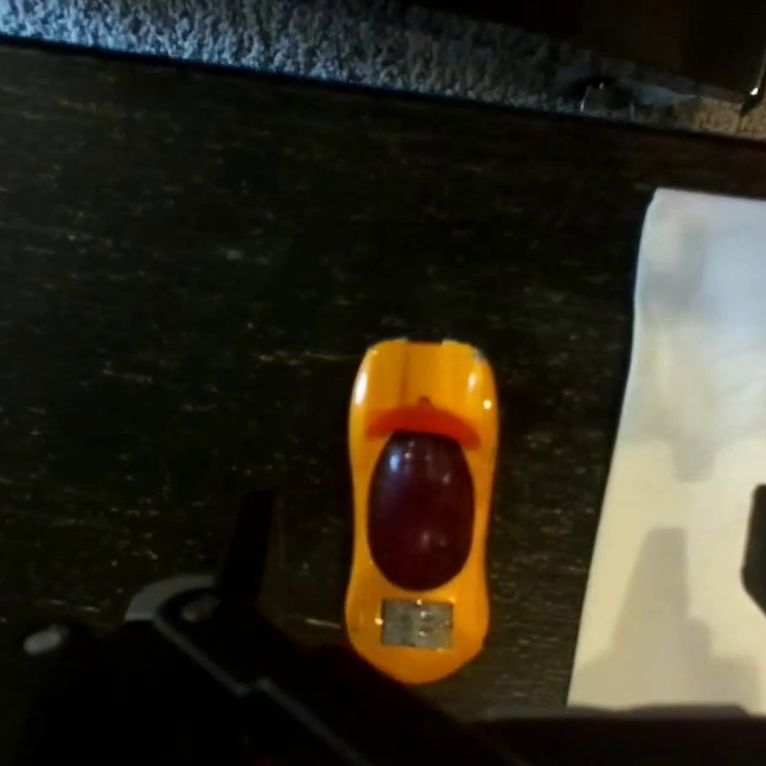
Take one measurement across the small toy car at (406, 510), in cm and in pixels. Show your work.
True span ≈ 2.7 cm
Opposite edges: (354, 509), (488, 513)
Span in the image = √((488 - 354)² + (513 - 509)²) = 134 px
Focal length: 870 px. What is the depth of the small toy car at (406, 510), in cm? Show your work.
Distance from the camera = focal length × true span / span in the image = 870 × 2.7 / 134 = 17.5 cm
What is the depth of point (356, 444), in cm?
18.0
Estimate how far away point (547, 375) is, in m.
0.186
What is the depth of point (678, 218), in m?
0.182
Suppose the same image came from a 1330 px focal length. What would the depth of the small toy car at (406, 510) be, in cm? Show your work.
Distance from the camera = focal length × true span / span in the image = 1330 × 2.7 / 134 = 26.8 cm
